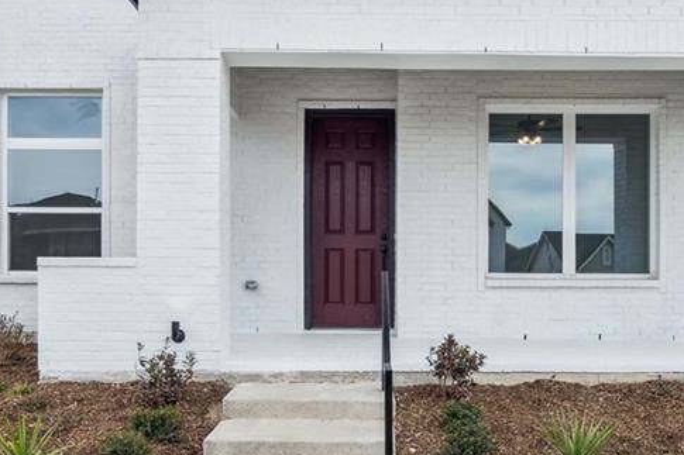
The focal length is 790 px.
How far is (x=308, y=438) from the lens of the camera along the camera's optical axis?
17.6ft

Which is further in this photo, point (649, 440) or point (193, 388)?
point (193, 388)

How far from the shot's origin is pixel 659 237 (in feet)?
26.3

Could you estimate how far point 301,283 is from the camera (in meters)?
8.37

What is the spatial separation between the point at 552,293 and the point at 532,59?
2650 millimetres

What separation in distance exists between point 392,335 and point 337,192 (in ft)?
5.33

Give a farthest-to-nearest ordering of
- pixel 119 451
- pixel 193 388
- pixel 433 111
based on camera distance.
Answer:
pixel 433 111
pixel 193 388
pixel 119 451

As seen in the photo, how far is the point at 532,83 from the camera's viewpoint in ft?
26.3

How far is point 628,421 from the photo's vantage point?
5.65m

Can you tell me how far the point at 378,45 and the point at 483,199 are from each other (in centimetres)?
231

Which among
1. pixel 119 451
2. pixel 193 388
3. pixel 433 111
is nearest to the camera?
pixel 119 451

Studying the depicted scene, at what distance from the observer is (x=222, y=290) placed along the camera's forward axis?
21.6 feet

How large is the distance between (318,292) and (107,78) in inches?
134

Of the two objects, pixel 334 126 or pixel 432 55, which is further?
pixel 334 126

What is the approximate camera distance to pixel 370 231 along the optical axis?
8484mm

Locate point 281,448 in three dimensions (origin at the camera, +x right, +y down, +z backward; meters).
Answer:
(-0.39, 1.42, -5.28)

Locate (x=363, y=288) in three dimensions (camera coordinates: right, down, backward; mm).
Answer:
(235, 629, -8508)

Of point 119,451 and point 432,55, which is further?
point 432,55

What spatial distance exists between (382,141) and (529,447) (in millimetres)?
4006

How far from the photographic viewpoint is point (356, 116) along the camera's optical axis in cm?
841

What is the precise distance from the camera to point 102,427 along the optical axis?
227 inches

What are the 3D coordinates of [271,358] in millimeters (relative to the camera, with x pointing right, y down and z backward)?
(-595, 1103, -6903)

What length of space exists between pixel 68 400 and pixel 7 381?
1.14 meters
